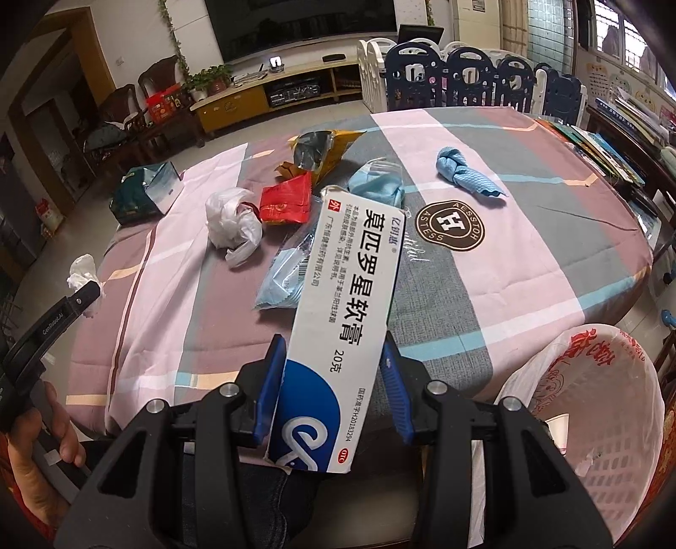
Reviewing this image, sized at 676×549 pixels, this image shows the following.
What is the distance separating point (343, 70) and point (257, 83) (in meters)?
0.72

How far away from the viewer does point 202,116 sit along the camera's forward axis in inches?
68.13

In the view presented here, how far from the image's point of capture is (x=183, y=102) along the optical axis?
1.65 metres

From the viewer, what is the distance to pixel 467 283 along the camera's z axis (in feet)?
0.72

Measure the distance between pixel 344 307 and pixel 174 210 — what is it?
1.343 feet

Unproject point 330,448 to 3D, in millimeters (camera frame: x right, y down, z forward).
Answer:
(-2, 77, 96)

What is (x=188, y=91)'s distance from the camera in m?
1.60

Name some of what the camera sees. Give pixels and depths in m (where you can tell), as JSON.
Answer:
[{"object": "ointment box", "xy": [338, 320], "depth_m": 0.109}, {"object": "bin", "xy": [599, 414]}]

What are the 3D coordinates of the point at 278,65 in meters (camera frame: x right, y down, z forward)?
(-0.500, -1.831, 1.693)

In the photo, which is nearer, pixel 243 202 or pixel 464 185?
pixel 243 202

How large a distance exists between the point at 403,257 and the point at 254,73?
2.51 meters

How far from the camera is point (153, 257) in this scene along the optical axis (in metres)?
0.32

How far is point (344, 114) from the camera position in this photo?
1739 mm

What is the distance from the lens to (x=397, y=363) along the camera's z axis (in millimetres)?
92

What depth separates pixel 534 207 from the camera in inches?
10.35

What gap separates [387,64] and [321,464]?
5.148 ft

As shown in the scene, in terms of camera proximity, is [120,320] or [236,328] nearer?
[236,328]
